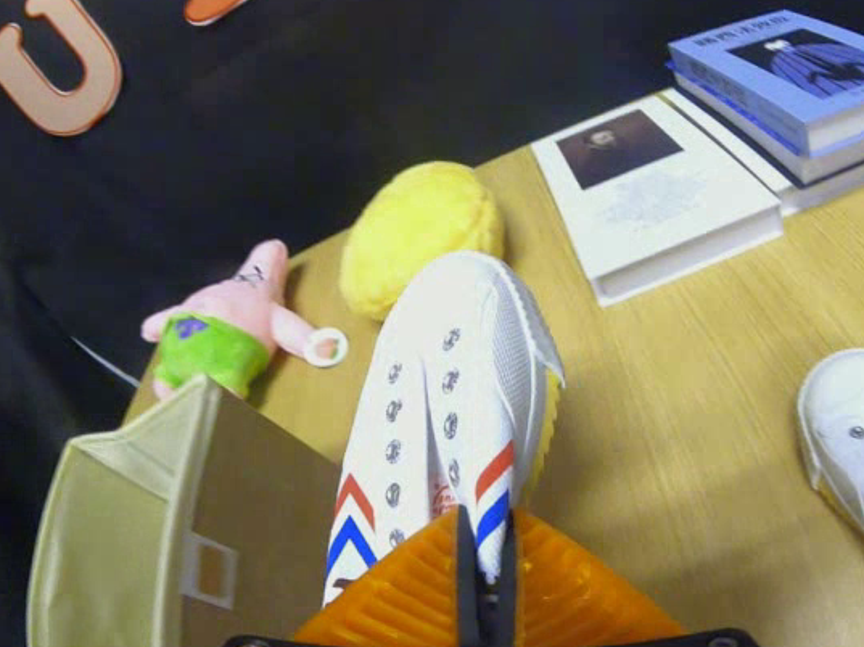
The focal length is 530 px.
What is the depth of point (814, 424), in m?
0.233
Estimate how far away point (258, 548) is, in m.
0.229
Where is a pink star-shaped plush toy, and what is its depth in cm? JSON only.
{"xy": [234, 327], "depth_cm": 51.3}
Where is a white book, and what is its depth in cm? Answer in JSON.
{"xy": [662, 192], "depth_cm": 43.8}
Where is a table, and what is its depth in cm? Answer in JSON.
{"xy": [732, 337], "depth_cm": 33.8}
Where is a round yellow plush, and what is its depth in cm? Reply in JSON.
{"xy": [419, 234], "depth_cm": 44.1}
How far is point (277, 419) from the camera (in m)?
0.491
